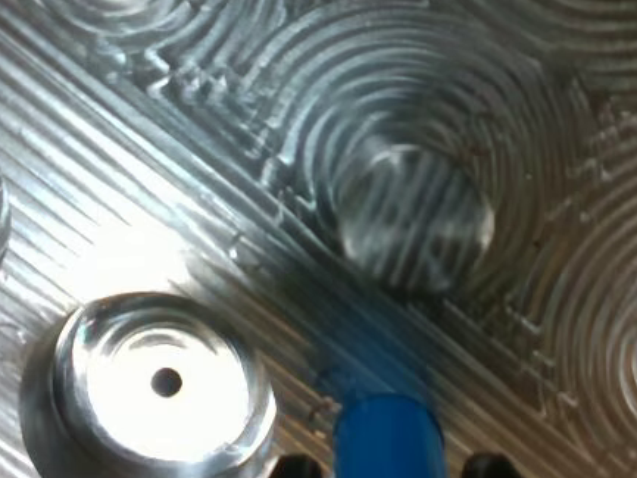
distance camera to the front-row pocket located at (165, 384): 6 inches.
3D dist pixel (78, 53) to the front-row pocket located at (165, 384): 2 inches.
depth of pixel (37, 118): 5 inches.
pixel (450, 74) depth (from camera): 5 inches.
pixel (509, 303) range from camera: 6 inches.
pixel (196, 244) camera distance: 6 inches.
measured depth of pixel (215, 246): 6 inches.
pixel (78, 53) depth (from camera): 5 inches.
